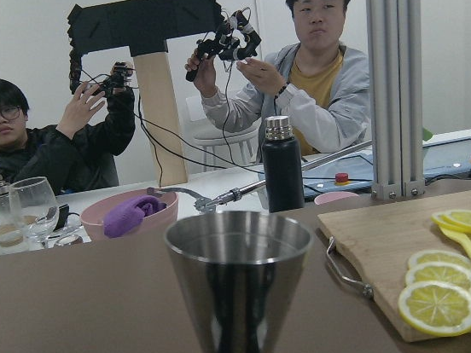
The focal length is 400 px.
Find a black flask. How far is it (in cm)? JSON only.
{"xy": [280, 145], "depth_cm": 72.4}
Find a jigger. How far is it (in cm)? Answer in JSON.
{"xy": [241, 243], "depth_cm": 15.8}
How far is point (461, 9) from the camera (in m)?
2.393
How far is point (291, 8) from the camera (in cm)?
131.0
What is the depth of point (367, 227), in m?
0.483
